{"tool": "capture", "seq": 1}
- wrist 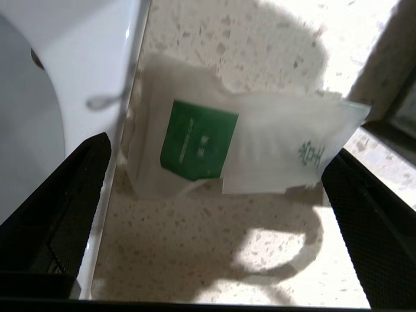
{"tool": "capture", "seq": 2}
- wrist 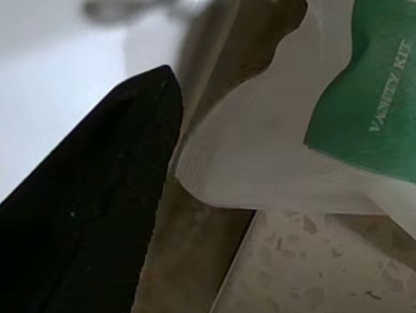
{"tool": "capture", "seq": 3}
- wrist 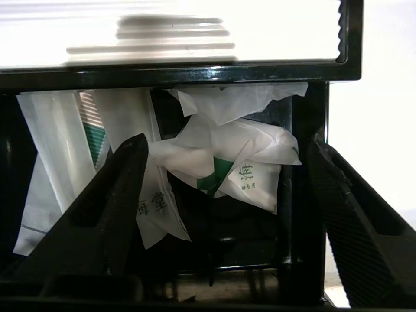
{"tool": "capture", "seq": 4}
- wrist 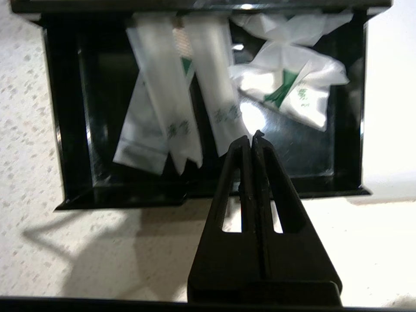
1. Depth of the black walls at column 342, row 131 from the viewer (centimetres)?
21.5 cm
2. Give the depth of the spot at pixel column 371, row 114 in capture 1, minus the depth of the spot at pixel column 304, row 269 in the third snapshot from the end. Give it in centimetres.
-3.0 cm
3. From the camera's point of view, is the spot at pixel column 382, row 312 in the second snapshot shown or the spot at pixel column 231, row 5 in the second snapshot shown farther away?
the spot at pixel column 231, row 5 in the second snapshot shown
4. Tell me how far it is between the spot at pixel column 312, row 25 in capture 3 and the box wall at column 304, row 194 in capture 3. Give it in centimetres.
9.7 cm
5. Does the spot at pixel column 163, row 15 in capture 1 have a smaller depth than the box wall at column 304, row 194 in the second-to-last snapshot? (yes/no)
yes
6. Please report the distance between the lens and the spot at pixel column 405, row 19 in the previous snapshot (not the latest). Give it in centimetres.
32.6 cm
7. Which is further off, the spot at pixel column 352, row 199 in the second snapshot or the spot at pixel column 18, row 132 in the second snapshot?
the spot at pixel column 18, row 132 in the second snapshot
